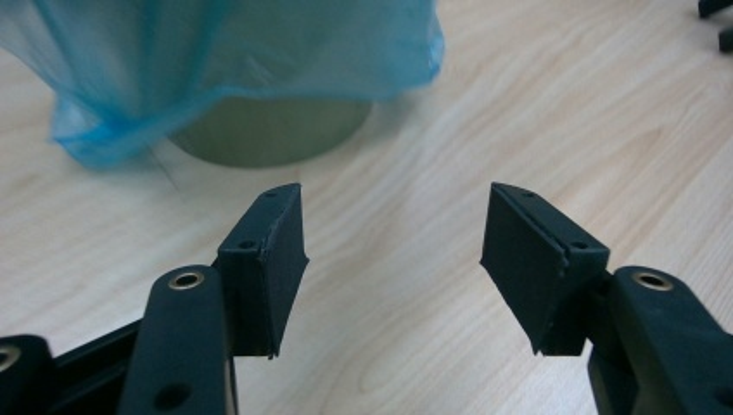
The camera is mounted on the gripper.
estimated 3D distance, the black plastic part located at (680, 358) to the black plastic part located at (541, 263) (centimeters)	4
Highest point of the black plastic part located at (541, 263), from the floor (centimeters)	11
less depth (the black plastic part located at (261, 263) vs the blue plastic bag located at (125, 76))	black plastic part
